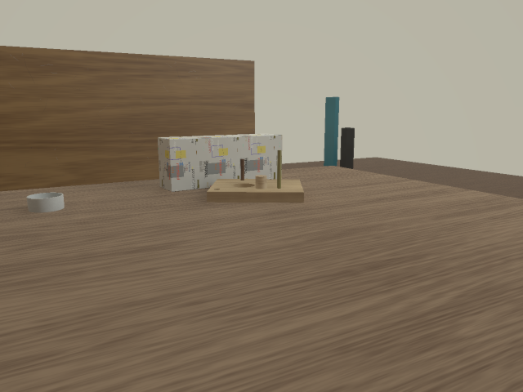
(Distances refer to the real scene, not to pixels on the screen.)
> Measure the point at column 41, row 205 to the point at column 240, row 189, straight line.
~206 mm.
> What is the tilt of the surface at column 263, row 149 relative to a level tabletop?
~90°.
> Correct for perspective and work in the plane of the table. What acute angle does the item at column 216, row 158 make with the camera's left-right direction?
~33°.
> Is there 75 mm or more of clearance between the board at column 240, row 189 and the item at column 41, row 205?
Yep.
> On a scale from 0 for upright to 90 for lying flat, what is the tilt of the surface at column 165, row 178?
~0°.
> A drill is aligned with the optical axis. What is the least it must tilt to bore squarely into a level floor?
~79°.
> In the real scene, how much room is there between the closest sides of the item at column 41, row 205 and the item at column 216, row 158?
~128 mm.
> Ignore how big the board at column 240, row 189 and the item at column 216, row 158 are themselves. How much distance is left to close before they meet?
~5 mm.
